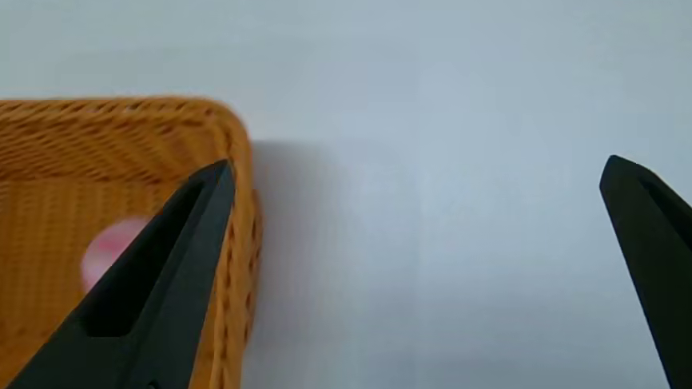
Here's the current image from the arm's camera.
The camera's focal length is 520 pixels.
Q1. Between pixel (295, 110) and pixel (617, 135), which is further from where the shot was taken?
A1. Pixel (295, 110).

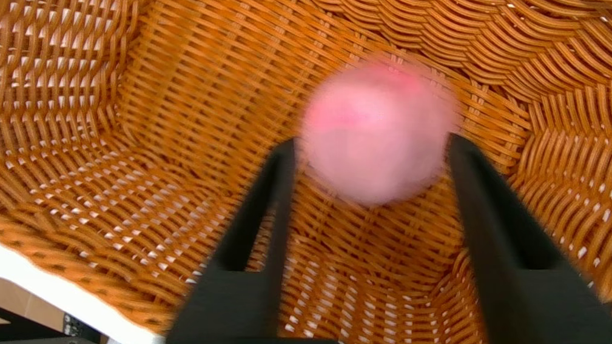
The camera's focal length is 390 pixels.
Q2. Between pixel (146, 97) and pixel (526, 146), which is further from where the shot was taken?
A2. Pixel (146, 97).

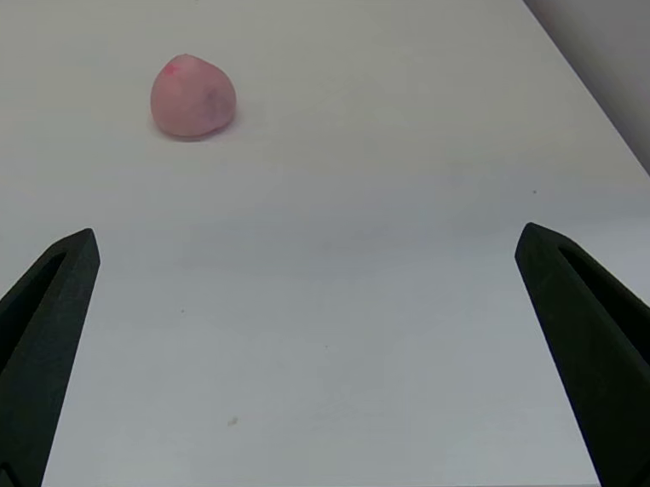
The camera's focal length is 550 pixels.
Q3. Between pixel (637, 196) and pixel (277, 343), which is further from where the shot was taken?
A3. Pixel (637, 196).

